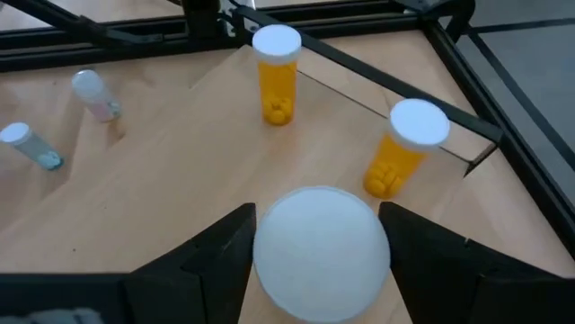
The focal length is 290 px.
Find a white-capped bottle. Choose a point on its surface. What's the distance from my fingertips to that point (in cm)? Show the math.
Where the fingertips would meet: pixel (316, 213), depth ≈ 10.9 cm
White-capped bottle: pixel (322, 238), depth ≈ 9.2 cm
Forward = object depth - fingertip depth = 9.2 - 10.9 = -1.7 cm
Right of the fingertips ≈ 0.0 cm
Down from the fingertips ≈ 0.5 cm
Total distance = sqrt(forward^2 + right^2 + down^2) = sqrt((-1.7)^2 + 0.0^2 + 0.5^2) = 1.8 cm
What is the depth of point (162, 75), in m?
0.433
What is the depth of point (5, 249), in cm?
15.6
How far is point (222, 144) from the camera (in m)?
0.194
